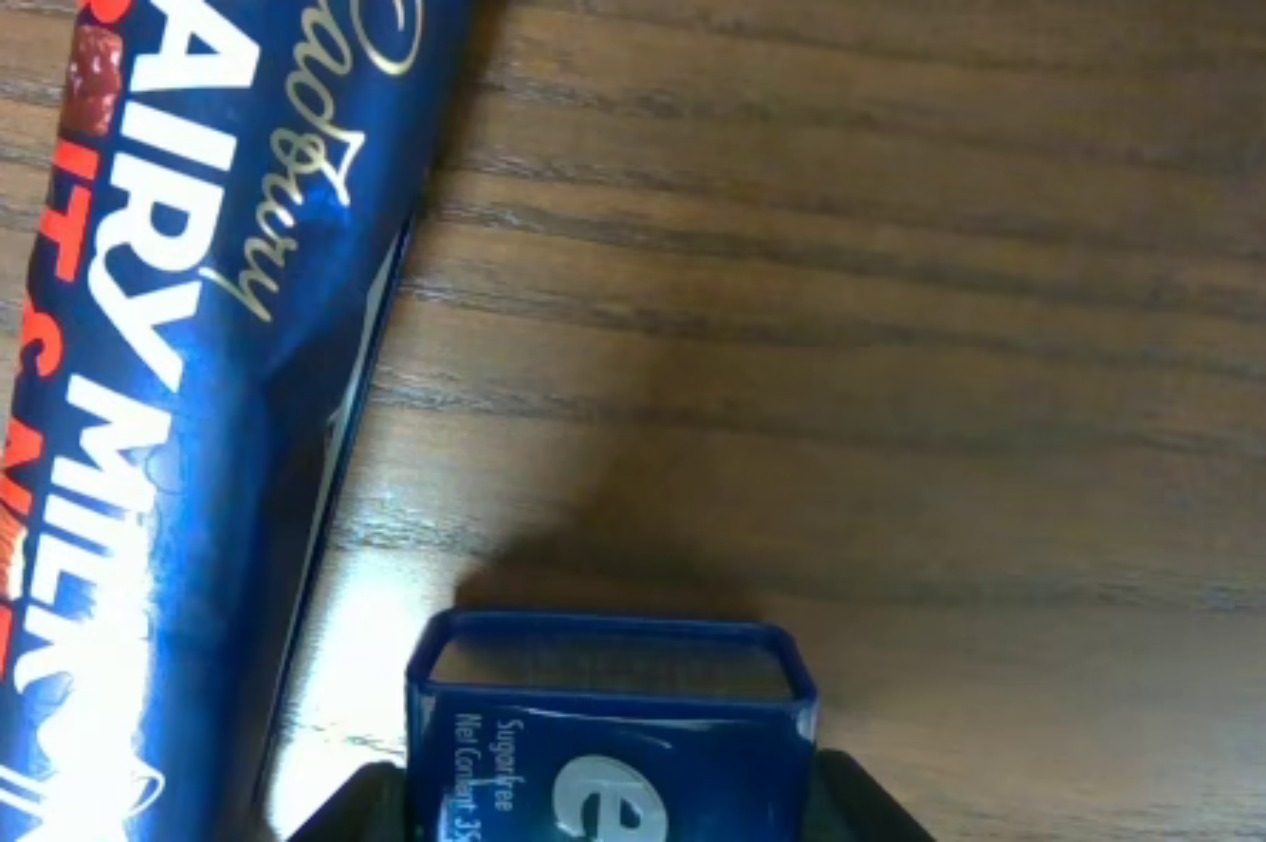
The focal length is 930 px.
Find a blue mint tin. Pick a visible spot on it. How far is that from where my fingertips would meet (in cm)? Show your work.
Where the fingertips would meet: at (586, 830), depth: about 9.5 cm
Blue mint tin: at (607, 732), depth: about 8.2 cm
Forward = object depth - fingertip depth = 8.2 - 9.5 = -1.3 cm
Right of the fingertips: about 0.2 cm
Down from the fingertips: about -1.3 cm
Straight-line distance = sqrt(forward^2 + right^2 + down^2) = sqrt((-1.3)^2 + 0.2^2 + (-1.3)^2) = 1.8 cm
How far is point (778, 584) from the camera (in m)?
0.103
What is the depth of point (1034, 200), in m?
0.091
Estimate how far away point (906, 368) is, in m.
0.096
